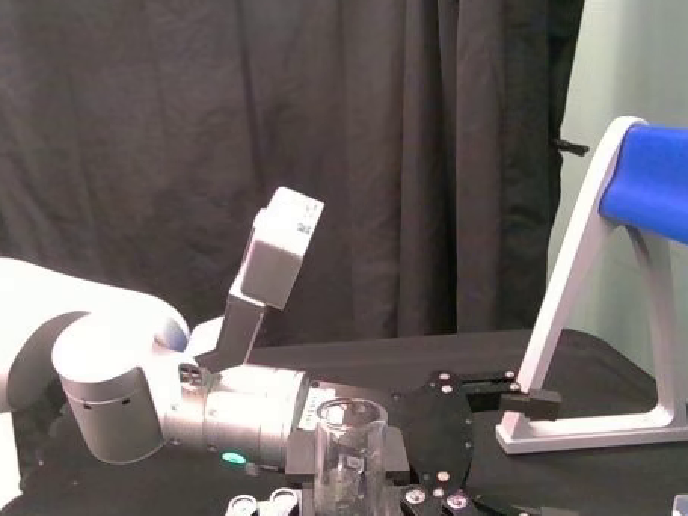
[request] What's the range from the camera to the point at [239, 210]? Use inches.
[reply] ~47 inches
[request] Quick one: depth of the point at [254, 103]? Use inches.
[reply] ~45 inches
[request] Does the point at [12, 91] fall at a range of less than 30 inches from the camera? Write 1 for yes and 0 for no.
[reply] 0
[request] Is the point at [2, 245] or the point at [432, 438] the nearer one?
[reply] the point at [432, 438]
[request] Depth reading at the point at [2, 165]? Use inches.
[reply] ~46 inches
